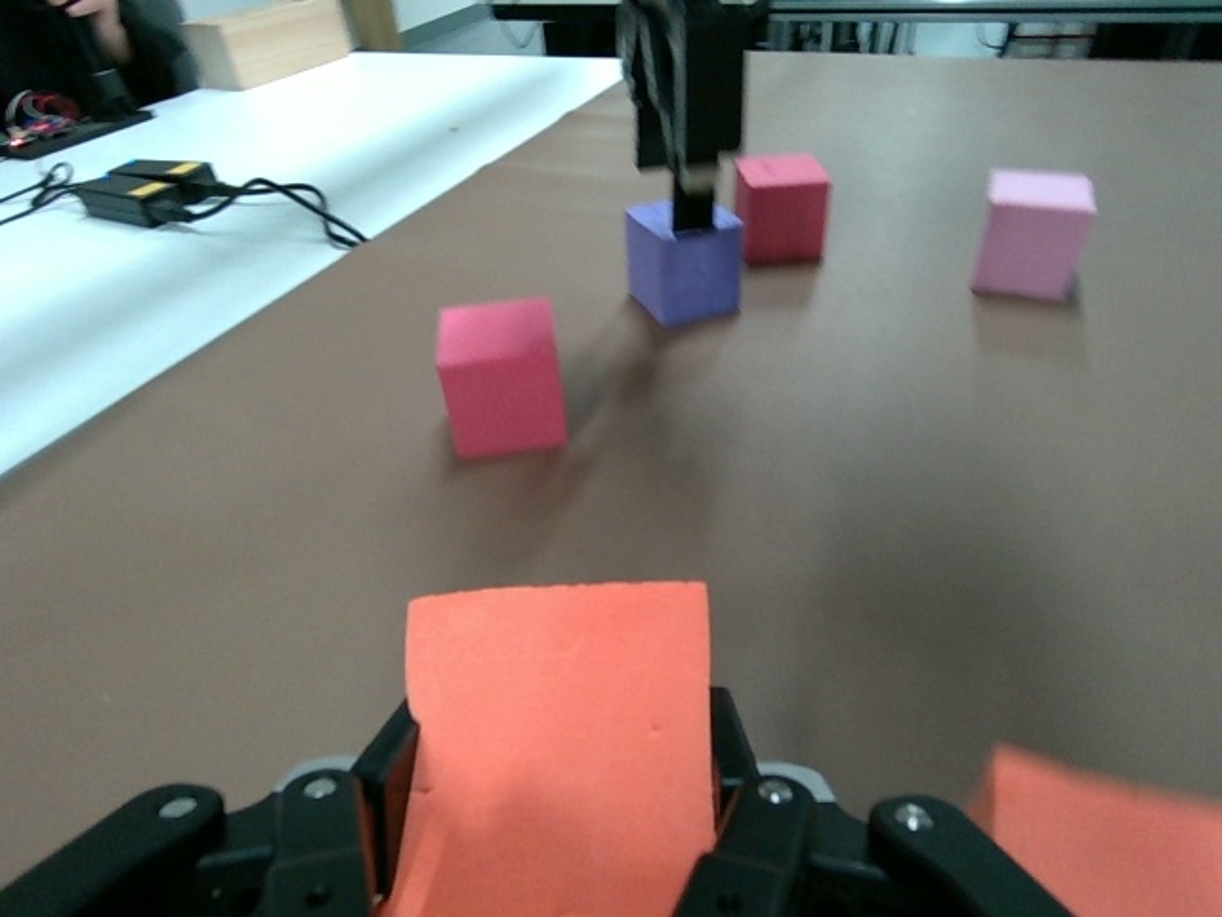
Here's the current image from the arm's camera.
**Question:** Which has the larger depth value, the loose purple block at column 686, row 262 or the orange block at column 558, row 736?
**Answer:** The loose purple block

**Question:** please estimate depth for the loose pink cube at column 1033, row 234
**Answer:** Roughly 47.0 cm

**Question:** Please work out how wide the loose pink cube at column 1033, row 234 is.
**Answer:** Roughly 6.2 cm

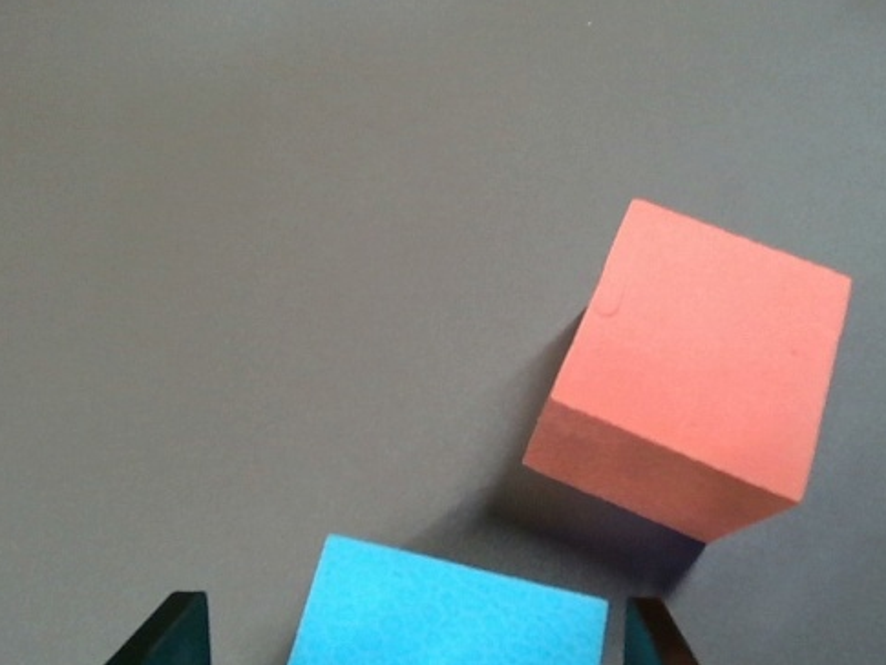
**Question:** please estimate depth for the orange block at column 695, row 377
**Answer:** Roughly 16.4 cm

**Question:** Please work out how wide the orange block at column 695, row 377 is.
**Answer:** Roughly 5.9 cm

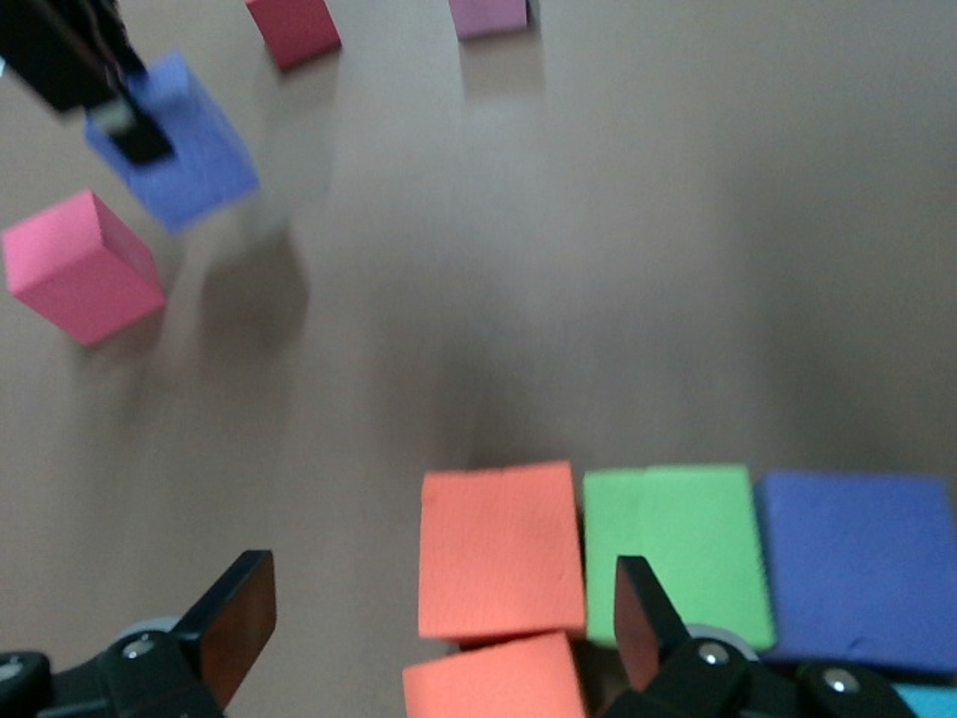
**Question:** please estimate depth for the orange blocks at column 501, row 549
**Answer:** Roughly 21.3 cm

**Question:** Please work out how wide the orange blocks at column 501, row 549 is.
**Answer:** Roughly 6.0 cm

